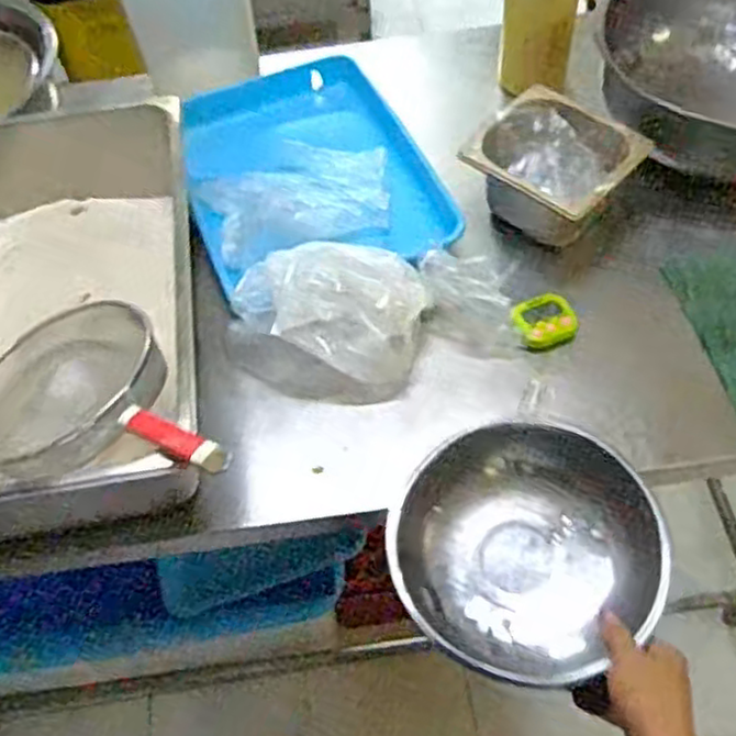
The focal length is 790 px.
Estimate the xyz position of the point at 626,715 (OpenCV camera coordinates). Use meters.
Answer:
(0.177, 0.238, 0.539)

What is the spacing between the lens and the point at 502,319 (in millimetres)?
902

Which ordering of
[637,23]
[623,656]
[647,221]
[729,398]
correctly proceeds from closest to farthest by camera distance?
[623,656] < [729,398] < [647,221] < [637,23]

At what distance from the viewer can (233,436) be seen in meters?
0.915

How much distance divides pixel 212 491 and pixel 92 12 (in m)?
1.759

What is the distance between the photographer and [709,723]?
1570 mm

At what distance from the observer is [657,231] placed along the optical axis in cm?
100.0

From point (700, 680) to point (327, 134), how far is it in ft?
4.260

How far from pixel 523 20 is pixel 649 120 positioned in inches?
8.69

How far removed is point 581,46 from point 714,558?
0.942 metres

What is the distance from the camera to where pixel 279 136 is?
1145 mm

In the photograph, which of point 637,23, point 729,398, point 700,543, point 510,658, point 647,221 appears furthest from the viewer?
point 700,543

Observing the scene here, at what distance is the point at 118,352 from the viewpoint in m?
0.971

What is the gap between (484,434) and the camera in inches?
27.29

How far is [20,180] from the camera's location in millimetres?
1067

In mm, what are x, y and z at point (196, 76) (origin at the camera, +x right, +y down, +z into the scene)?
(-262, -444, 1199)

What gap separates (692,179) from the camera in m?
1.027

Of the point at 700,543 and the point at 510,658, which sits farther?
the point at 700,543

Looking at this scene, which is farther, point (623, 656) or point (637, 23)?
point (637, 23)

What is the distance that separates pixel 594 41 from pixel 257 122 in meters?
0.485

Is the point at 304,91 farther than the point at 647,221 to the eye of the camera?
Yes

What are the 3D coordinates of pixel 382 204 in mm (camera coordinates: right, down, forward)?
(20, -215, 1036)

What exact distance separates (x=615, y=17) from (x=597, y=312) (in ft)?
1.605
